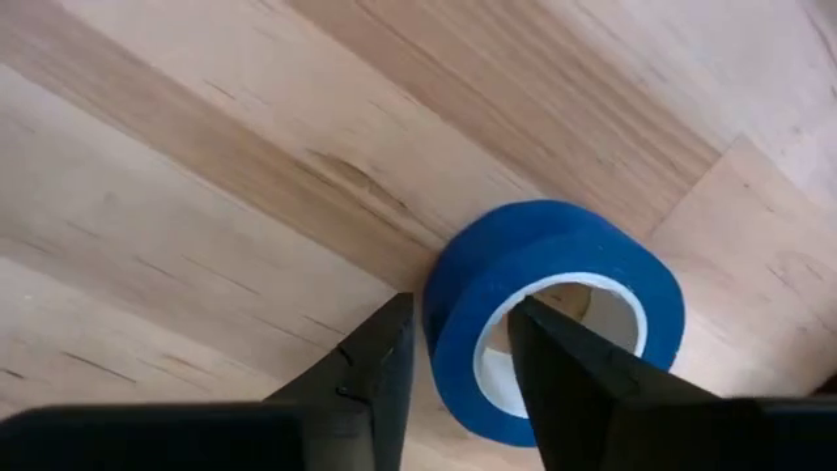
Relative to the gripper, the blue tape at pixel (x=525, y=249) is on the right.
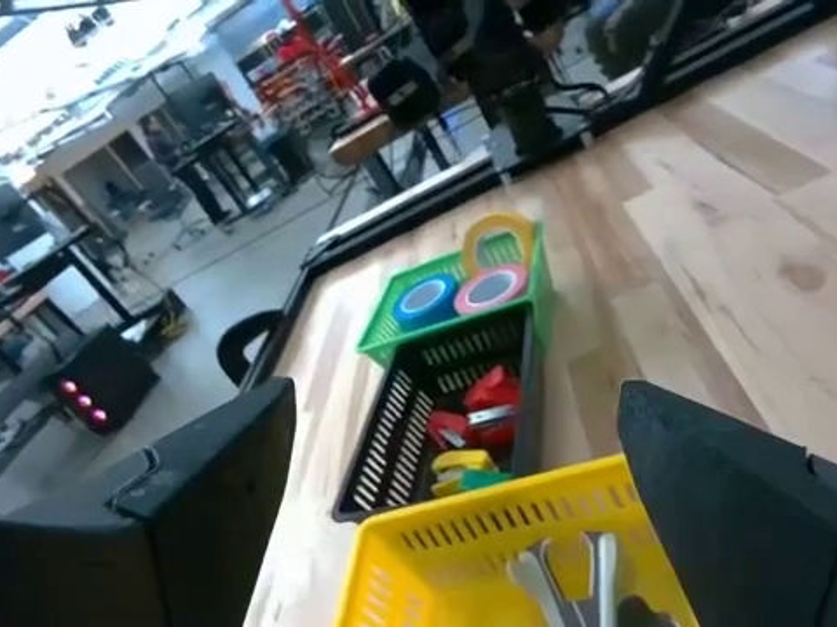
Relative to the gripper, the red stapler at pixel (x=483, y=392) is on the right.
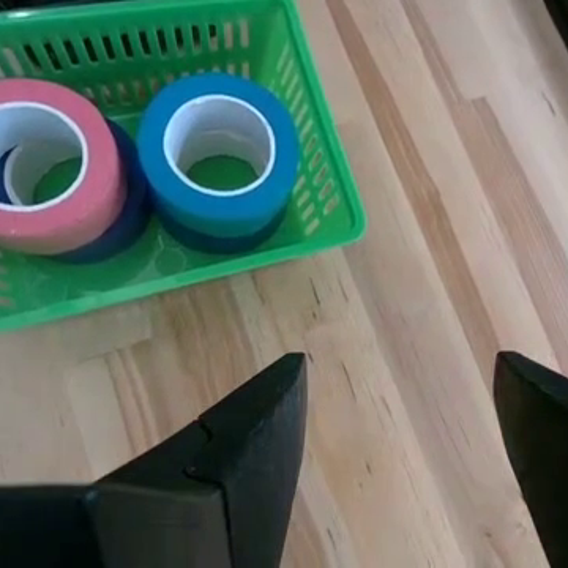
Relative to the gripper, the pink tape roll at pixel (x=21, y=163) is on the left.
